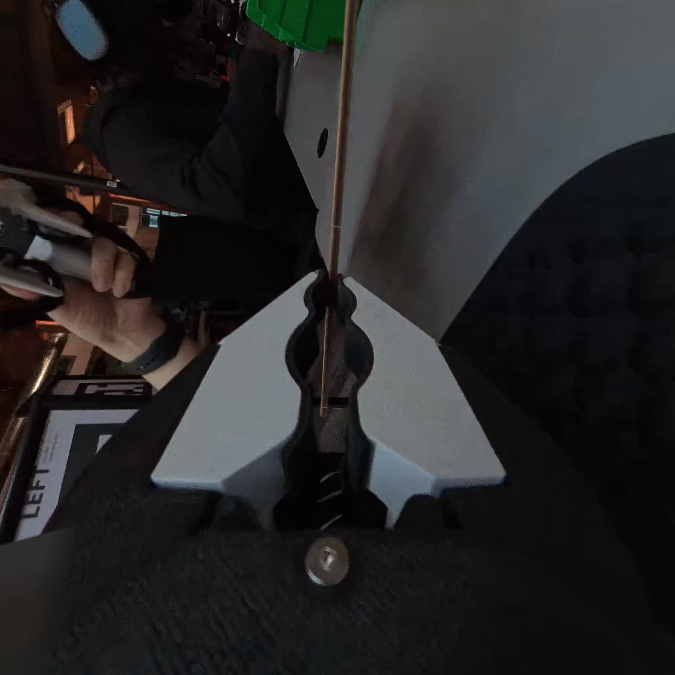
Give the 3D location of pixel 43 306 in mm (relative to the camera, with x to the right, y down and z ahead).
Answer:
(-229, -27, 281)

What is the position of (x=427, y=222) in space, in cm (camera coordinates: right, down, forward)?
(5.3, -7.0, 21.1)

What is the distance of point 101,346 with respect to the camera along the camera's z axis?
1.140 feet

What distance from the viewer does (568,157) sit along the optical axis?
13.0 centimetres

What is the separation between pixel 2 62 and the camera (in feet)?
11.565

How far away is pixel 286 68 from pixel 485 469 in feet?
2.821

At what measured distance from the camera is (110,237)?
0.316m

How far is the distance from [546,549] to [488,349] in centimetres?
9.0

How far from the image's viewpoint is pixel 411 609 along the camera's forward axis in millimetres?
49

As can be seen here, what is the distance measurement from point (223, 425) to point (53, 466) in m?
0.689

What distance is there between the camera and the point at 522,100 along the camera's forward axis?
0.150 meters

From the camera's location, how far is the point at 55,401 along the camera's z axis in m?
0.619

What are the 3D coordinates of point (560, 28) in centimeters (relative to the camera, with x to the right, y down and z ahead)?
(8.7, -12.2, 13.4)

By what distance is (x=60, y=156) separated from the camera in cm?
464.0

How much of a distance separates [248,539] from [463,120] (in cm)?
21.1

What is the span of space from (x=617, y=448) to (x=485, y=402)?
46 mm

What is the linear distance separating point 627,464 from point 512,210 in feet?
0.340

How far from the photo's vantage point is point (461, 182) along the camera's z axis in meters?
0.185
